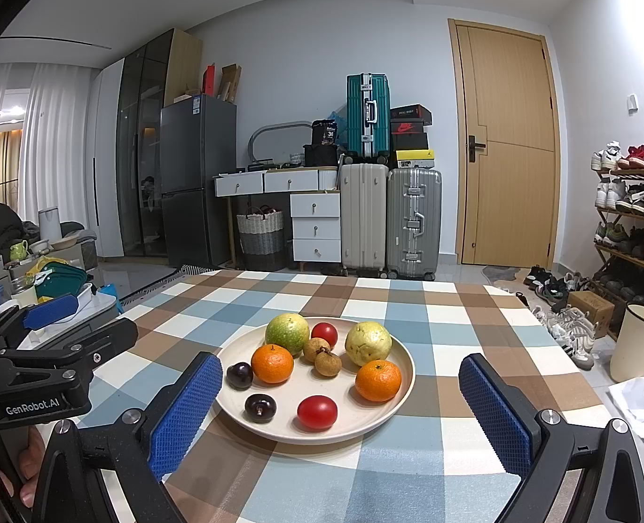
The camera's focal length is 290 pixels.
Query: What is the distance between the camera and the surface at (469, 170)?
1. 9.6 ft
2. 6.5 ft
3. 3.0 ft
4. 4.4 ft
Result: 2.
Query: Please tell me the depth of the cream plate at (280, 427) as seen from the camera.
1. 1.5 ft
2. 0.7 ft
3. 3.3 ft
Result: 2.
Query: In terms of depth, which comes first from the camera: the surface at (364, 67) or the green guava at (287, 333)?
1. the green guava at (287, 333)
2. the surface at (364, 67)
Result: 1.
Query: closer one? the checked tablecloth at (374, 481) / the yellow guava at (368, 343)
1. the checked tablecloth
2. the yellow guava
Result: 1.
